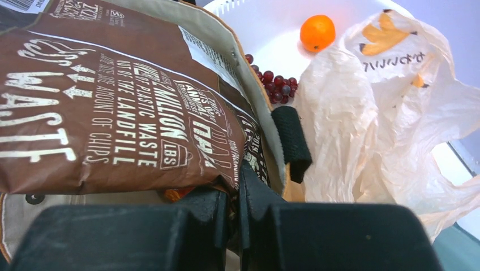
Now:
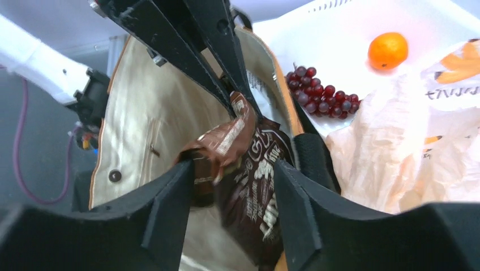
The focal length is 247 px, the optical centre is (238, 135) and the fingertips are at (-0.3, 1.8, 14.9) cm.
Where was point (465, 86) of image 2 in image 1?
[387, 57]
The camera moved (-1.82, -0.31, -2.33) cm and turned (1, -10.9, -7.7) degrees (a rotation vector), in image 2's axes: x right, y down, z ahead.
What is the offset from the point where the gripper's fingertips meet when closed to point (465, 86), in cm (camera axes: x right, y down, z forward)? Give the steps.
Same point in image 1: (387, 57)
Lens distortion: small
With the camera's turn undone = (387, 57) rotated by (-1, 10.9, 7.7) degrees = (470, 77)
Parallax in y = 77 - 86 = -9 px, too small to triangulate
Depth by eye ≈ 23.9 cm
Right of the camera ≈ 22.4 cm
Down from the camera ≈ -4.8 cm
Offset = (right, down, depth) - fingertips = (22.4, -4.8, 23.9) - (-0.3, 1.8, 14.9) = (22.7, -6.6, 9.0) cm
Would the fingertips close on that exact spot? no
